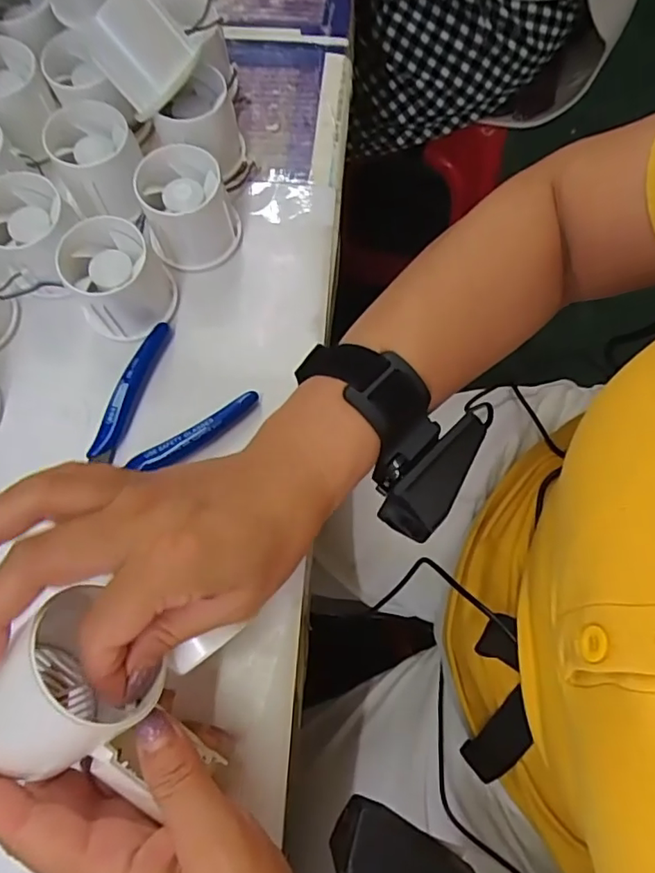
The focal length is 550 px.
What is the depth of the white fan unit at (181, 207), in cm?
34.2
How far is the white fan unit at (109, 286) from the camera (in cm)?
32.8
